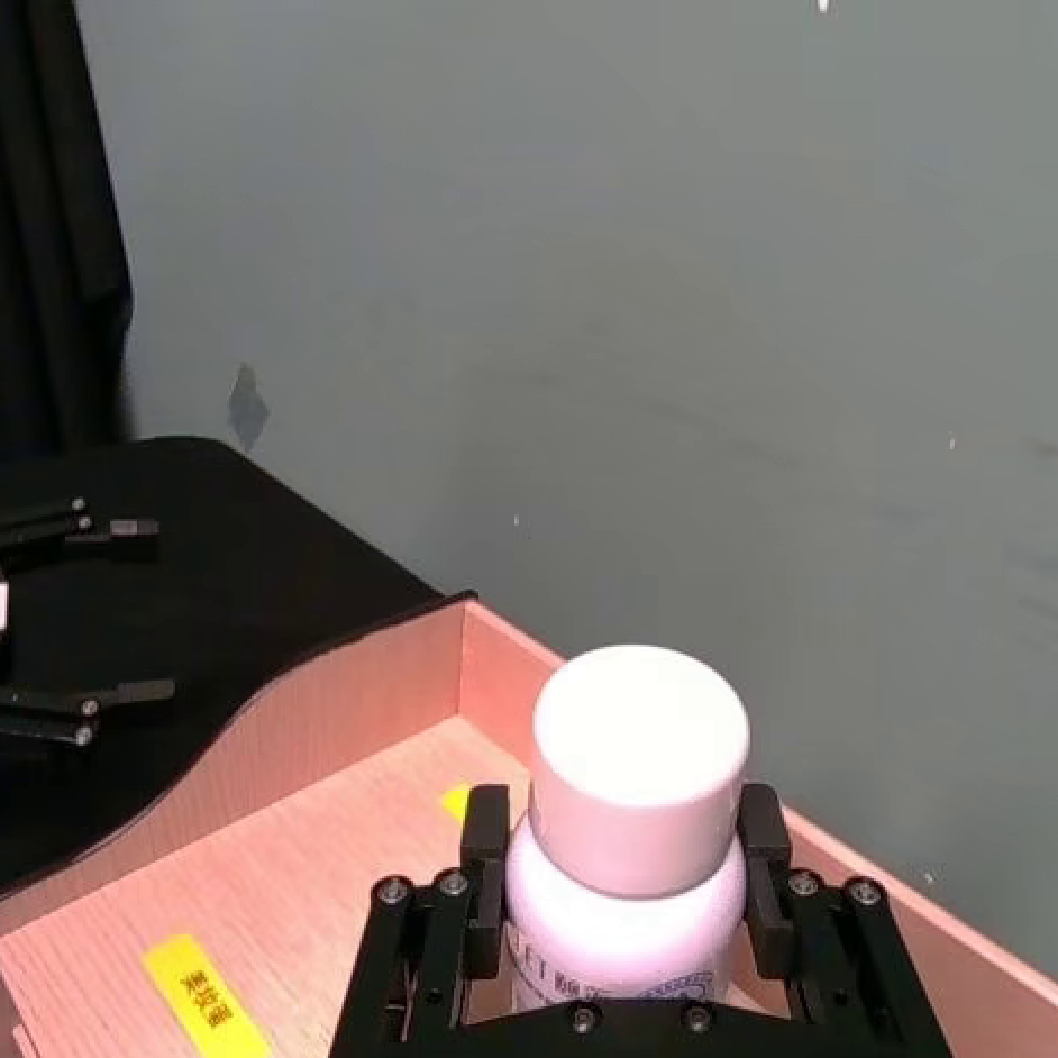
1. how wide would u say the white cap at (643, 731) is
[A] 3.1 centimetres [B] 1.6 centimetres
A
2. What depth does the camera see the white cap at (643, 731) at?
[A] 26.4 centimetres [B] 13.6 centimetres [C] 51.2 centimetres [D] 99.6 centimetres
B
